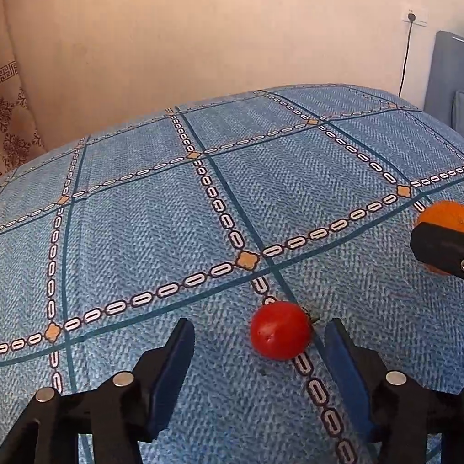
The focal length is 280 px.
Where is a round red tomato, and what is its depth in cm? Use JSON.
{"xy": [279, 326], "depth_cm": 11.2}
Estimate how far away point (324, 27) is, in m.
0.757
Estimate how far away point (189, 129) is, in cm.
27.5
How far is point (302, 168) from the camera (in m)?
0.208
